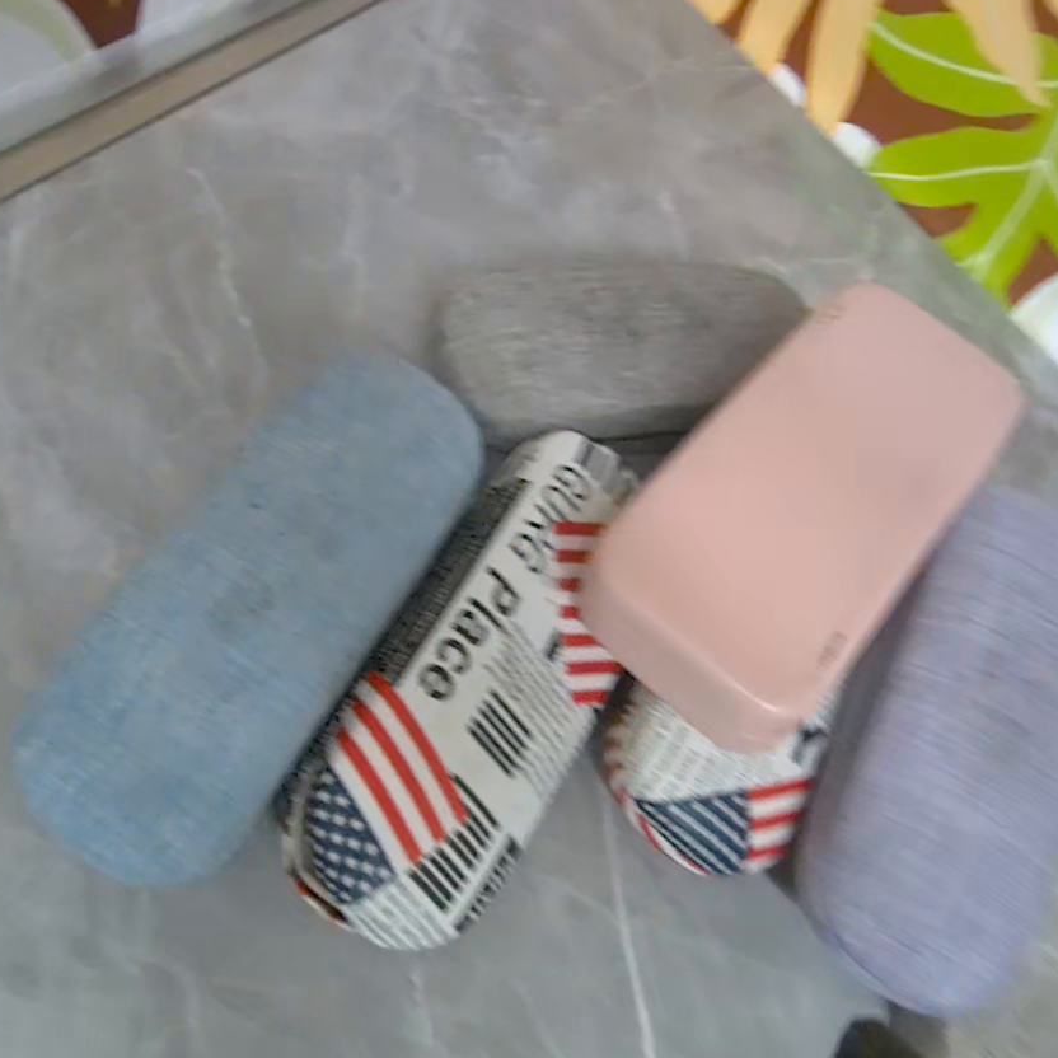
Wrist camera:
> gripper aperture needed for the newspaper-print case @ 445,738, in centimeters? Round it.
Roughly 6 centimeters
> depth from camera for the pink case @ 801,497
Give it in centimeters. Round it.
Roughly 24 centimeters
> Please report the distance between the lens and the light blue case @ 247,618. Give it in centimeters. Round it.
Roughly 21 centimeters
> Next: overall length of the newspaper-print case @ 445,738. Give it in centimeters. Round it.
Roughly 16 centimeters
